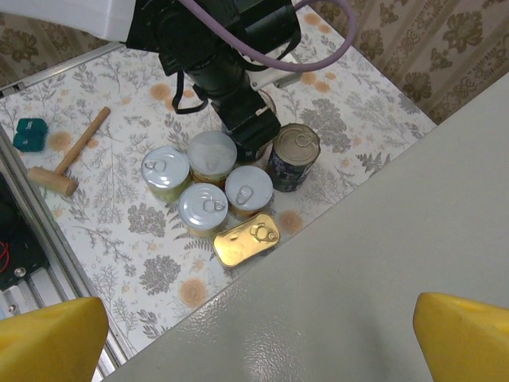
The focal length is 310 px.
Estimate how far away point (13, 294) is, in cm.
45.0
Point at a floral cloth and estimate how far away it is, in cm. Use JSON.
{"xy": [153, 272], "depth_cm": 48.2}
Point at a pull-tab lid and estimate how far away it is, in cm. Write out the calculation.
Pixel: (165, 166)
Edges: (141, 167), (188, 167)
Span in the image = 188 − 141 = 47 px
Actual span ≈ 7.3 cm
Depth = focal length × actual span ÷ span in the image = 310 × 7.3 ÷ 47 = 48.1 cm
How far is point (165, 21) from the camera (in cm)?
24.6
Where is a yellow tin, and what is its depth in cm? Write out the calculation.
Pixel: (257, 235)
Edges: (217, 254), (275, 225)
Span in the image = √((275 − 217)² + (254 − 225)²) = 65 px
Actual span ≈ 9.8 cm
Depth = focal length × actual span ÷ span in the image = 310 × 9.8 ÷ 65 = 46.7 cm
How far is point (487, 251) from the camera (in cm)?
17.1
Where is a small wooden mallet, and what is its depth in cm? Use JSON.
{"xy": [53, 181], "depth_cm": 49.7}
